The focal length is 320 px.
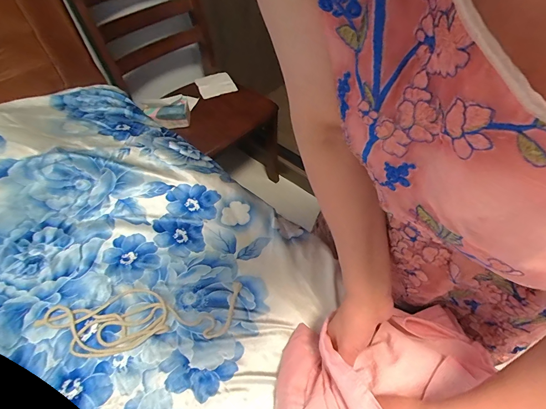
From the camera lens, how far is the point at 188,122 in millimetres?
1150

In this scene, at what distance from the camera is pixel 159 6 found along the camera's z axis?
4.096 feet

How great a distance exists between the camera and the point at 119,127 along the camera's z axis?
86.9cm

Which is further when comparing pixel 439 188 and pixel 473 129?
pixel 439 188

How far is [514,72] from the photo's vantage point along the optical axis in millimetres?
125

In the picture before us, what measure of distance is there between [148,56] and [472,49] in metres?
1.34

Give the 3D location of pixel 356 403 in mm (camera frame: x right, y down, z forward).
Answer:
(93, 221, 352)

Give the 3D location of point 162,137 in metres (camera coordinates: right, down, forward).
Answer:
(-0.300, -0.183, 0.863)

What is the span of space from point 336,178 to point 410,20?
7.24 inches

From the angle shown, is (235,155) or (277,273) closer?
(277,273)

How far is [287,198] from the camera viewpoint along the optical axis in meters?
1.57

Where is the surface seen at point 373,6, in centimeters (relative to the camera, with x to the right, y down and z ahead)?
(5.1, -10.2, 16.3)

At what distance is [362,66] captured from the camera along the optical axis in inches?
7.56

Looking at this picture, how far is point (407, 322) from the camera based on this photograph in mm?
426

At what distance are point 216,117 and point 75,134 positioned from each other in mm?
519

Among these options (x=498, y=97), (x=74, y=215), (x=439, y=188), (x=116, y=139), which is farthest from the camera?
(x=116, y=139)

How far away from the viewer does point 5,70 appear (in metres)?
0.95

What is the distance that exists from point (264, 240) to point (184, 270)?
0.16 m

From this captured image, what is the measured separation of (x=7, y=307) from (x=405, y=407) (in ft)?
2.16

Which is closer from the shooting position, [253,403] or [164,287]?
[253,403]

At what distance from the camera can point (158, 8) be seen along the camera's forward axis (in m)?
1.26

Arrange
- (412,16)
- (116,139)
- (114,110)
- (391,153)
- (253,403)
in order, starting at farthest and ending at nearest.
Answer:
(114,110) → (116,139) → (253,403) → (391,153) → (412,16)

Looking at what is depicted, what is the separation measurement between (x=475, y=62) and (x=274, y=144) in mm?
1266
